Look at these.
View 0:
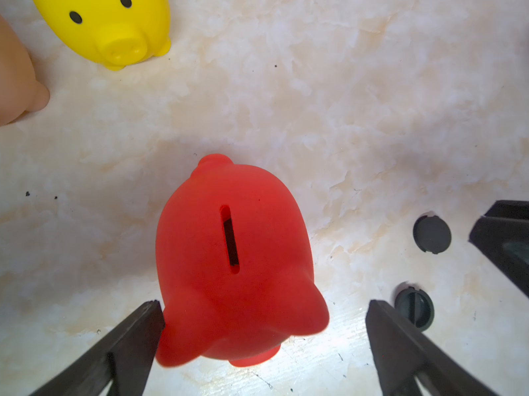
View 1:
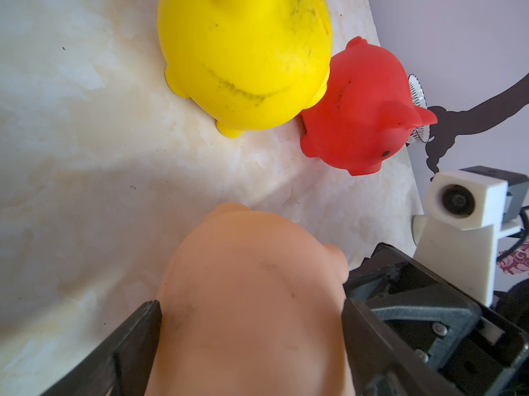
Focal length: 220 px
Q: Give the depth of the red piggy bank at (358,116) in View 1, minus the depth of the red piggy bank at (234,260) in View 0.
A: 93 mm.
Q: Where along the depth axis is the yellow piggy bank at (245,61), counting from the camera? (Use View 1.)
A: 113 mm.
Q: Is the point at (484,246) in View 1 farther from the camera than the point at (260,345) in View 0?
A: Yes.
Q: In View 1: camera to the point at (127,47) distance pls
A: 142 mm.
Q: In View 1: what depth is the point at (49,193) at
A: 110 mm.
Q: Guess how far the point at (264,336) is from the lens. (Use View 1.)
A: 84 mm.
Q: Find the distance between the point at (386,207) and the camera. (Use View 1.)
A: 420 mm.
